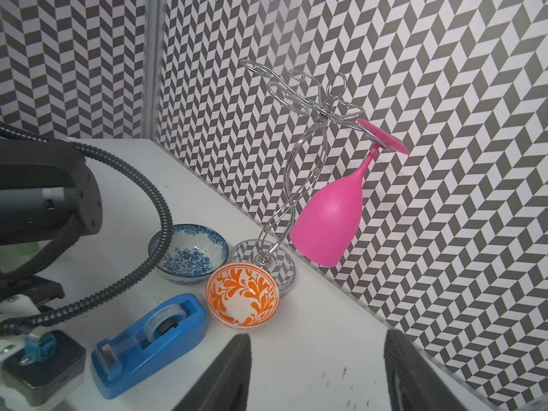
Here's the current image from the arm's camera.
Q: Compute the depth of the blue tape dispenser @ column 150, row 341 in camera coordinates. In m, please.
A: 0.302
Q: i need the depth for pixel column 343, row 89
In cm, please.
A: 44.6
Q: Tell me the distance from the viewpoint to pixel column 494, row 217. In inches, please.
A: 13.6
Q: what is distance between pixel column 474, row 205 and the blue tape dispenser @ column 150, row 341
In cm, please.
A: 52.7
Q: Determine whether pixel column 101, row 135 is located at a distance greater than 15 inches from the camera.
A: Yes
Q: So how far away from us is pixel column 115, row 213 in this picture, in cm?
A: 51.4
